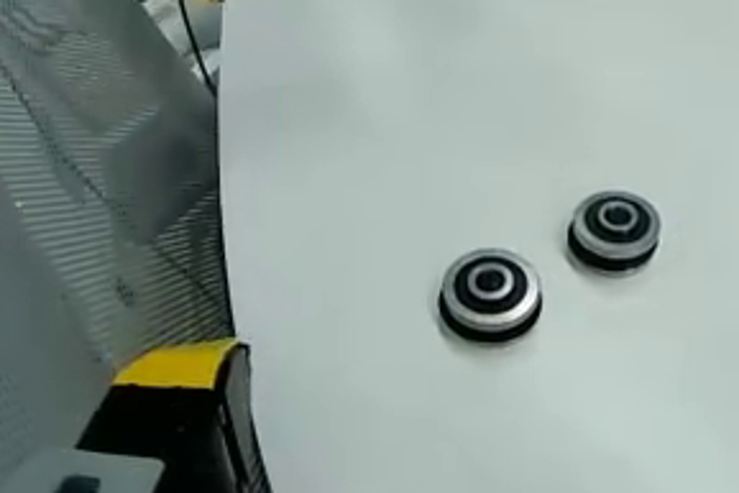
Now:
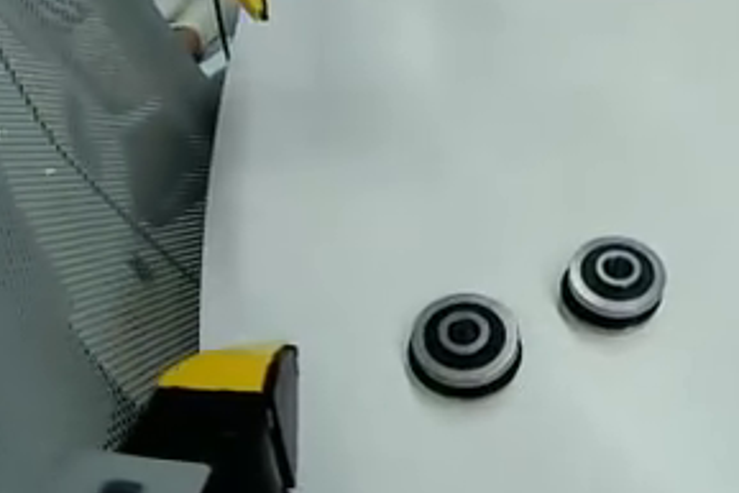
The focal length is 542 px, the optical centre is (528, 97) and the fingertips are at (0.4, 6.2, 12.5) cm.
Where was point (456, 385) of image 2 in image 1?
[486, 329]
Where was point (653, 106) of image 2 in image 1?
[628, 80]
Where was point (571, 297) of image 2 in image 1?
[577, 244]
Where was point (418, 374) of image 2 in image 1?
[449, 322]
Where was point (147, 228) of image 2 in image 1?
[149, 233]
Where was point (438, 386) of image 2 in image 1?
[469, 332]
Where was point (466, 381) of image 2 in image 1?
[495, 325]
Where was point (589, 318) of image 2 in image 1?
[595, 261]
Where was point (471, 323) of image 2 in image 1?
[496, 273]
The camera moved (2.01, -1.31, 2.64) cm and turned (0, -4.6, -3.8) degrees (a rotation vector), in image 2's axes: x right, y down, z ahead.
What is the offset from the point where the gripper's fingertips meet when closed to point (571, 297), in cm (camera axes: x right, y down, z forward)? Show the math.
Same point in image 1: (577, 244)
Lens distortion: too large to triangulate
Depth ≈ 21.6 cm
Right of the camera ≈ 1.8 cm
Down from the camera ≈ 8.4 cm
From the fingertips = (right, down, depth) - fingertips = (1.8, 8.4, 21.6) - (0.4, 6.2, 12.5) = (1.4, 2.2, 9.1) cm
Between the fingers? no
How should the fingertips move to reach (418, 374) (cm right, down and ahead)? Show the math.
Same point in image 1: (449, 322)
Lens distortion: too large to triangulate
Depth ≈ 18.5 cm
Right of the camera ≈ -4.2 cm
Down from the camera ≈ 10.6 cm
From the fingertips = (right, down, depth) - fingertips = (-4.2, 10.6, 18.5) - (0.4, 6.2, 12.5) = (-4.6, 4.4, 6.0) cm
Between the fingers? no
